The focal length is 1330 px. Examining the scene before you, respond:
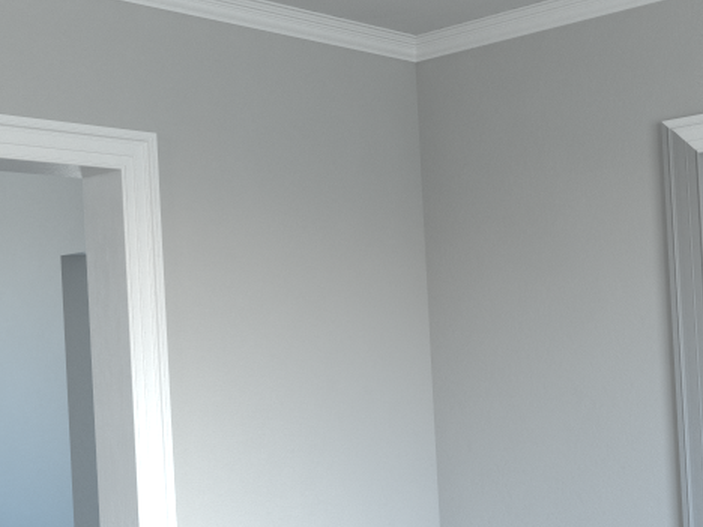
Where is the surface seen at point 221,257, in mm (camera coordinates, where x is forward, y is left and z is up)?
(4908, 469, 19)

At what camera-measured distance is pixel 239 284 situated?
195 inches

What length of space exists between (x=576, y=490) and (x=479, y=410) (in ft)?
1.86

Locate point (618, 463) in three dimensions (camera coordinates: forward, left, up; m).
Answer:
(4.99, -1.02, -0.76)

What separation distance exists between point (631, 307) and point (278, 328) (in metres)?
1.34

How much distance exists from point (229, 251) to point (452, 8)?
4.31 ft

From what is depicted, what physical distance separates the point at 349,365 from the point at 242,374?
0.56 meters

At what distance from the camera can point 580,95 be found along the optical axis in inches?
203

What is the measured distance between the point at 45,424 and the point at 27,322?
60cm

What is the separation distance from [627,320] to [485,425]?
0.82 m

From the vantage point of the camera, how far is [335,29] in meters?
5.39

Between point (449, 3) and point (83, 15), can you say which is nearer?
point (83, 15)

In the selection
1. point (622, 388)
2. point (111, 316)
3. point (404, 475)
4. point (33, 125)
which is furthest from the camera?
point (404, 475)

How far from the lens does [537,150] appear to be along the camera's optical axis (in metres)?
5.31

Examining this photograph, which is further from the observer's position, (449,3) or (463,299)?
(463,299)

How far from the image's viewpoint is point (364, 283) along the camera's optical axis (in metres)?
5.43

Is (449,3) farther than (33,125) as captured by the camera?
Yes

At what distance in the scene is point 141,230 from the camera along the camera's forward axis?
15.2ft

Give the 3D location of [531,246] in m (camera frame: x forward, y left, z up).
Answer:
(5.31, -0.72, 0.07)

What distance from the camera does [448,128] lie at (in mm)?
5637

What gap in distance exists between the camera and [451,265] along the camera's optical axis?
5.61 m

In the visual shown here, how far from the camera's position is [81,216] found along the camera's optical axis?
24.5 ft

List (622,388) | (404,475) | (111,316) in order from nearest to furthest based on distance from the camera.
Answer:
(111,316)
(622,388)
(404,475)
